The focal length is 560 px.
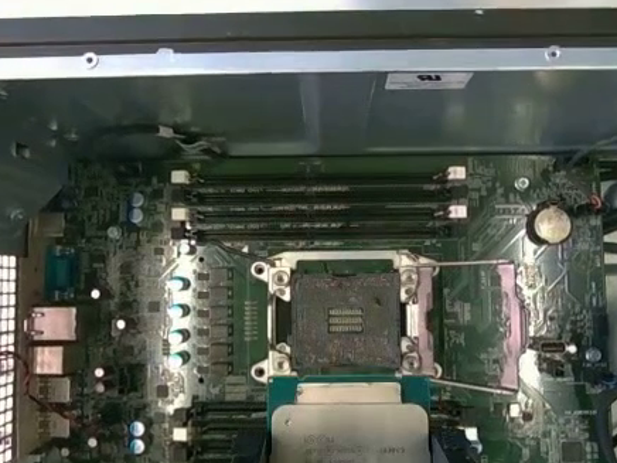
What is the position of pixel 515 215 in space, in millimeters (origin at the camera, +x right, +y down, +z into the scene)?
(115, -9, 310)

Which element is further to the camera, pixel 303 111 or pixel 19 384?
pixel 19 384

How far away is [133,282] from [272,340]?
84mm

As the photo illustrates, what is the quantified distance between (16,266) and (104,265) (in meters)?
0.047

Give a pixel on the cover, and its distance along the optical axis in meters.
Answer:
(419,322), 0.299 meters

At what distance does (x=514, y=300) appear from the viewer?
306 millimetres

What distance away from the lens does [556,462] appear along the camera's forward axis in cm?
29.8

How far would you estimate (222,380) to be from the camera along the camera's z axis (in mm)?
307

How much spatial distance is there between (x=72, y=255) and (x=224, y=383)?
0.363 ft

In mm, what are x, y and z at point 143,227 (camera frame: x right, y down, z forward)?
(-92, -2, 316)

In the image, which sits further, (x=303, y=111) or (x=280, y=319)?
(x=280, y=319)

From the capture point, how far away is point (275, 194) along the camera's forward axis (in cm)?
31.4

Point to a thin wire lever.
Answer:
(473,264)

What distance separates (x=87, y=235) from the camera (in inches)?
12.45

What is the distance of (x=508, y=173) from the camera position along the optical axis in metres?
0.312

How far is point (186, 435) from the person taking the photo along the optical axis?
0.287m

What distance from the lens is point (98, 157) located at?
0.309m

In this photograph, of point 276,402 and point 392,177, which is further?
point 392,177

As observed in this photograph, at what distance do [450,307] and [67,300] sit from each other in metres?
0.210
